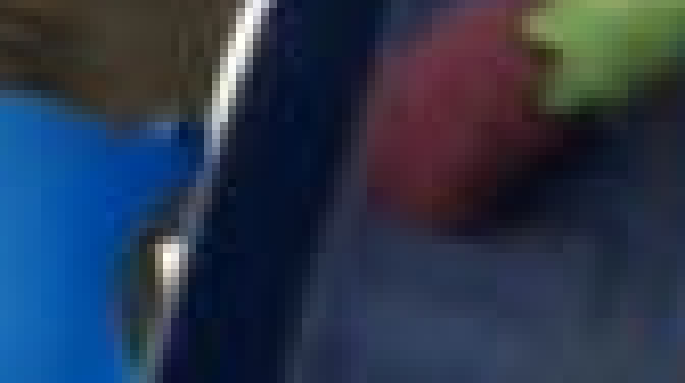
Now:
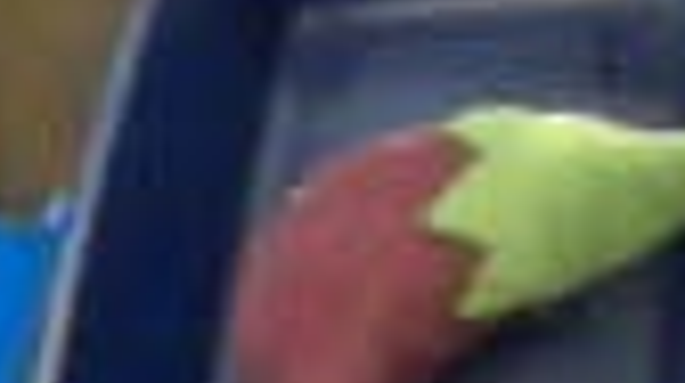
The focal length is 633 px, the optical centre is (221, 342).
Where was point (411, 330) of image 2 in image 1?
[507, 120]
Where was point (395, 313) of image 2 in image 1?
[494, 112]
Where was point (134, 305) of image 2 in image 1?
[274, 138]
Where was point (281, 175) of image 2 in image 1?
[395, 57]
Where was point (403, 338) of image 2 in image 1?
[501, 126]
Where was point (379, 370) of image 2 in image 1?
[481, 154]
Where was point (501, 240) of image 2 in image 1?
[574, 54]
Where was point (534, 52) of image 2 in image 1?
out of view
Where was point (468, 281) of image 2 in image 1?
[551, 82]
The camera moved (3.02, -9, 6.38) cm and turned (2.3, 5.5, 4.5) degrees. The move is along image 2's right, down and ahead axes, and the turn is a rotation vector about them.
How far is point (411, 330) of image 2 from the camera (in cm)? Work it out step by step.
In image 1: (507, 120)
Lens distortion: too large to triangulate
Estimated depth ≈ 22.9 cm
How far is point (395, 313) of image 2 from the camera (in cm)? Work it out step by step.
In image 1: (494, 112)
Lens distortion: too large to triangulate
Estimated depth ≈ 22.9 cm
